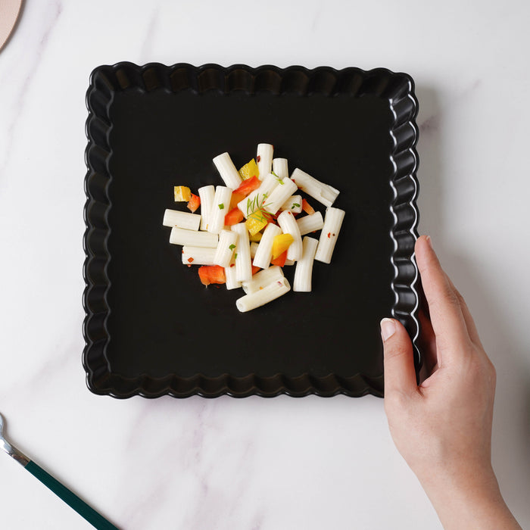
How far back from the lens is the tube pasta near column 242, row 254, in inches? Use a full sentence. The tube pasta near column 242, row 254 lies at roughly 18.3 inches from the camera.
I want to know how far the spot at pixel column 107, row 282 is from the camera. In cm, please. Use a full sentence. Looking through the camera, the spot at pixel column 107, row 282 is about 46.8 centimeters away.
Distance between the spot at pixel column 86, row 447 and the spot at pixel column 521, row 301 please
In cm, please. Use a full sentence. Going straight from the spot at pixel column 86, row 447 to the spot at pixel column 521, row 301 covers 31.3 centimeters.
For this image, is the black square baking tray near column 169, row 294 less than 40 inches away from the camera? yes
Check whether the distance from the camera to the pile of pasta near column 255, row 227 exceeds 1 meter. no
